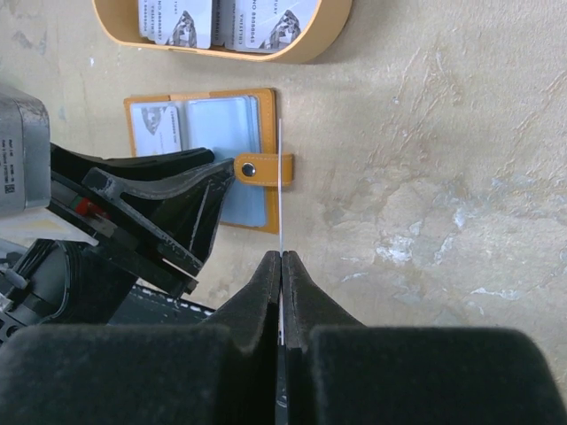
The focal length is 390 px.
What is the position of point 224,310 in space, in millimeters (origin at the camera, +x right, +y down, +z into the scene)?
(-13, 22, 87)

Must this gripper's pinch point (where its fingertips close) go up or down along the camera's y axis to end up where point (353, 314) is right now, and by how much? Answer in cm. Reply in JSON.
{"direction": "down", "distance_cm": 5.5}

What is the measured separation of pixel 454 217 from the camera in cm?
21.7

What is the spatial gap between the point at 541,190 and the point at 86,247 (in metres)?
0.230

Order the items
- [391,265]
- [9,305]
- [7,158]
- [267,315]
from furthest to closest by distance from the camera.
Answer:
[391,265] > [9,305] > [7,158] > [267,315]

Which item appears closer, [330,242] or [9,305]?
[9,305]

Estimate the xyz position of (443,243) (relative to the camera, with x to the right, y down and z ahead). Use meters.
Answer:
(0.094, 0.018, 0.224)

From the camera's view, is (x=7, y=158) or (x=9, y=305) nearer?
(x=7, y=158)

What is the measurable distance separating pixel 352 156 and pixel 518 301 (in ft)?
0.411

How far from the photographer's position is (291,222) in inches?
11.03

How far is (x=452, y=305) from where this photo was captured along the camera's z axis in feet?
0.753

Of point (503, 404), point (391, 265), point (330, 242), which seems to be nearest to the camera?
point (503, 404)

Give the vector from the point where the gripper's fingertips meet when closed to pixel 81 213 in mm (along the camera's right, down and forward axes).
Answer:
(-90, -17, 24)

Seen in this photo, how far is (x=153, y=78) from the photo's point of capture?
321 millimetres

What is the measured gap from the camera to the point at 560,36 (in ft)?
0.567

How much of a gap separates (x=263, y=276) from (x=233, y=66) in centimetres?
20.5

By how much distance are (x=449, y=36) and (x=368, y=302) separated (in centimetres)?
16.7

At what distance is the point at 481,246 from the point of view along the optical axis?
0.213 m

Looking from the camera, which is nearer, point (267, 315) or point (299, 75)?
point (267, 315)

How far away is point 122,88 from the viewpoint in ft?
1.136

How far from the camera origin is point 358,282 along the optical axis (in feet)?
0.859

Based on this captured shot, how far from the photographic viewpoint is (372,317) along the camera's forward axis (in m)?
0.262

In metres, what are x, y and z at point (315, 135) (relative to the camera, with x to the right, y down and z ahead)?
(0.021, -0.050, 0.252)

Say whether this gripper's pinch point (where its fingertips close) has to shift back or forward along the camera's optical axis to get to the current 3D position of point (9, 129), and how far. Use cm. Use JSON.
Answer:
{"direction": "back", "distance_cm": 1.9}

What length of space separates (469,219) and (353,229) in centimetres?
7.1

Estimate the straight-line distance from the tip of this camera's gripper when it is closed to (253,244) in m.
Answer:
0.158

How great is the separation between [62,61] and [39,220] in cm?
30.4
